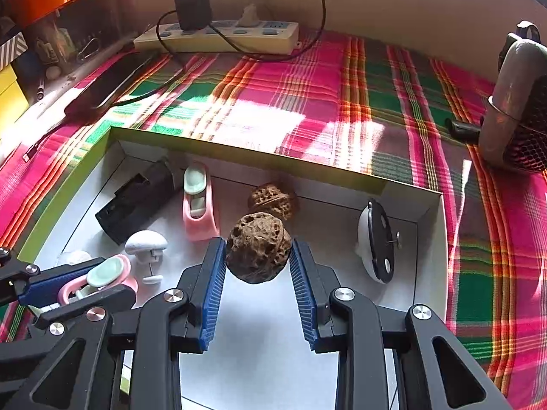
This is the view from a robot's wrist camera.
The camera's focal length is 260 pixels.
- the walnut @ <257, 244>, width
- 27mm
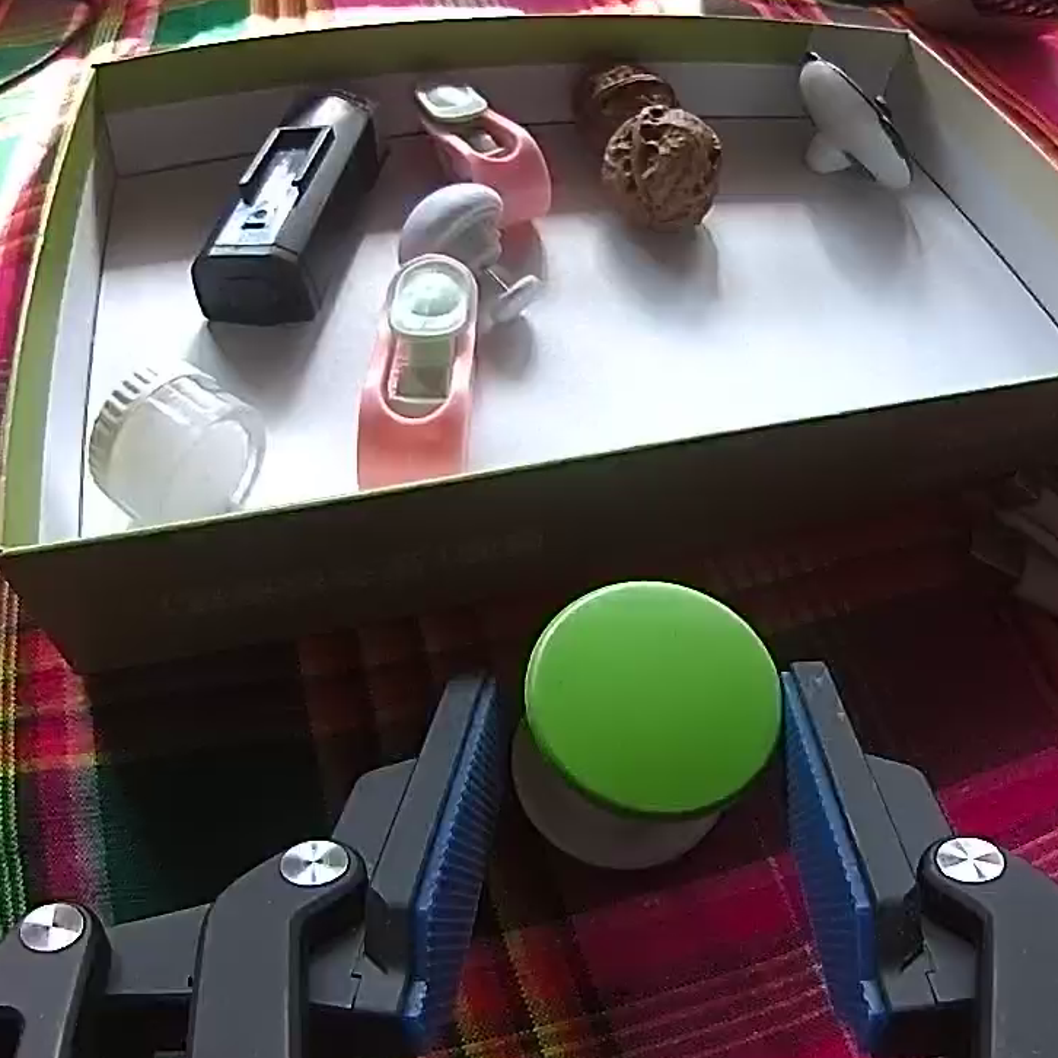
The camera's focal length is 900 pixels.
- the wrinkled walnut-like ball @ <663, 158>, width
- 28mm
